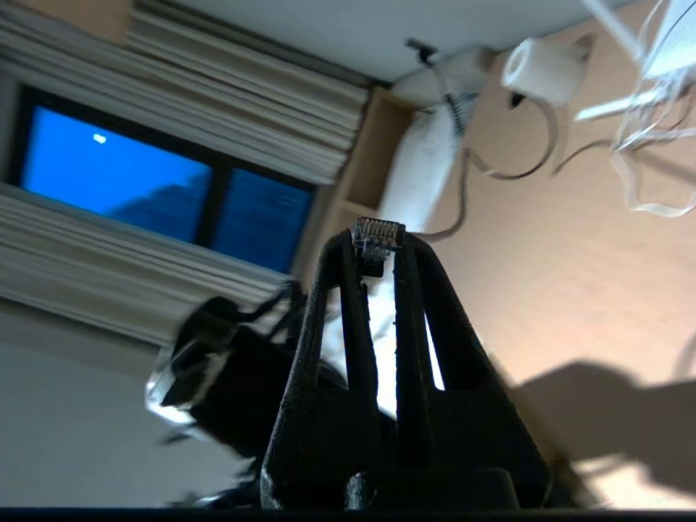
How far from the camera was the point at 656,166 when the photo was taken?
1.782 feet

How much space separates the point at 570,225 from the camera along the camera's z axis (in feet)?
2.226

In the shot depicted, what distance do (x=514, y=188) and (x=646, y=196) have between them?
1.137 ft

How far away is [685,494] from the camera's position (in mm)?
388

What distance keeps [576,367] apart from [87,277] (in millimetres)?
2654

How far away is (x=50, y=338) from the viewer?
8.460 feet

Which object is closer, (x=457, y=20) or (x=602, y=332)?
(x=602, y=332)

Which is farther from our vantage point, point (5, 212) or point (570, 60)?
point (5, 212)

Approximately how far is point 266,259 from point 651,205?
2314 millimetres

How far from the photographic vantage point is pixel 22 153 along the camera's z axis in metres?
2.494

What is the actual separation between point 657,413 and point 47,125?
287.1 centimetres

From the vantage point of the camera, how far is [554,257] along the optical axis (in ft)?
2.277

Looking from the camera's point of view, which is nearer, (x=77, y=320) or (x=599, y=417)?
(x=599, y=417)

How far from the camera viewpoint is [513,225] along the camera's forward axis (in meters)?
0.841

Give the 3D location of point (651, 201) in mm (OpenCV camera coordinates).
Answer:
(346, -68, 536)

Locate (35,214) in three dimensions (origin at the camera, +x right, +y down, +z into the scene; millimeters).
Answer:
(-1695, -250, 2462)

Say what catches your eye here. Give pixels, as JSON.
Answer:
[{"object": "ethernet cable", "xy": [379, 238]}]

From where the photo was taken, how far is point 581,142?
2.350 feet
